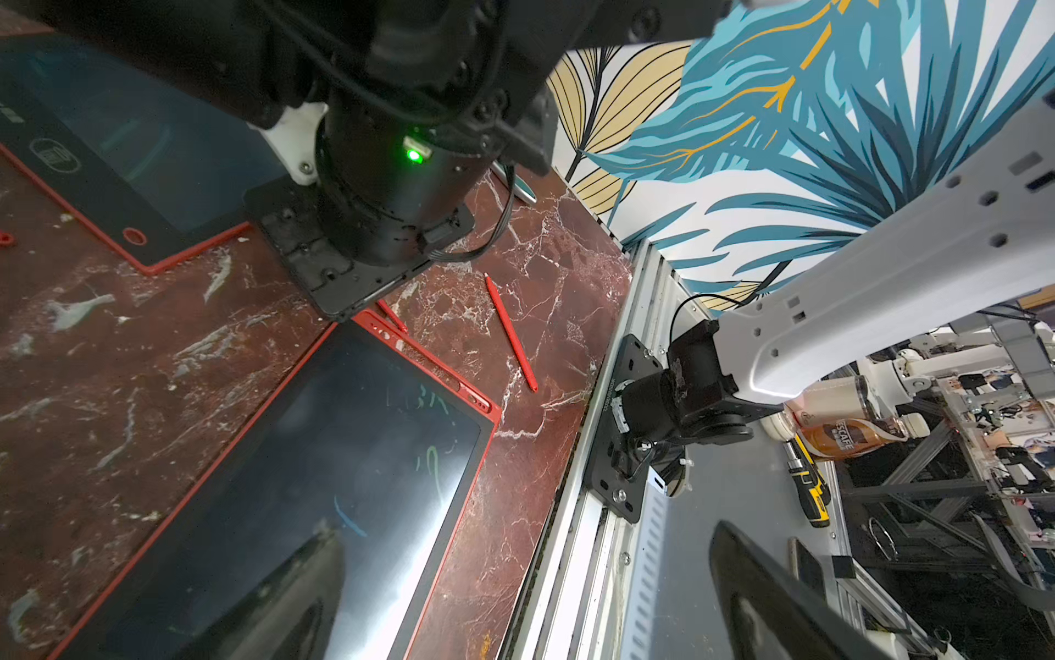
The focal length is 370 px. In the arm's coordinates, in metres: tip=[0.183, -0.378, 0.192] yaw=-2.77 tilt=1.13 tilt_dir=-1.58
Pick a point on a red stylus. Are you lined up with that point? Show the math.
Red stylus: pixel (492, 290)
Spot straight below the gripper: (344, 550)
Offset right in the picture ~ 0.089 m
Offset up in the picture ~ 0.208 m
Picture right, in the arm's axes = (cos(yaw), sin(yaw)) = (cos(-2.77), sin(-2.77)) = (-0.932, -0.363)
Picture up, in the arm's axes = (-sin(yaw), cos(yaw)) = (0.363, -0.932)
Move = offset right * picture right + offset up * picture up = 0.089 * (-0.932, -0.363) + 0.208 * (0.363, -0.932) = (-0.007, -0.226) m
New position = tip + move = (0.183, -0.378) + (-0.007, -0.226) = (0.176, -0.604) m
Length of the move = sqrt((-0.007)**2 + (-0.226)**2) = 0.226 m
Lined up (within 0.02 m)? 0.226 >= 0.02, so no
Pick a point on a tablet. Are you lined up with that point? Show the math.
Tablet: pixel (148, 163)
Spot straight below the gripper: (344, 550)
Offset right in the picture ~ -0.159 m
Offset up in the picture ~ 0.192 m
Picture right, in the arm's axes = (cos(yaw), sin(yaw)) = (cos(-2.77), sin(-2.77)) = (-0.932, -0.363)
Picture up, in the arm's axes = (-sin(yaw), cos(yaw)) = (0.363, -0.932)
Move = offset right * picture right + offset up * picture up = -0.159 * (-0.932, -0.363) + 0.192 * (0.363, -0.932) = (0.218, -0.121) m
New position = tip + move = (0.183, -0.378) + (0.218, -0.121) = (0.401, -0.499) m
Length of the move = sqrt(0.218**2 + (-0.121)**2) = 0.249 m
Lined up (within 0.02 m)? 0.249 >= 0.02, so no
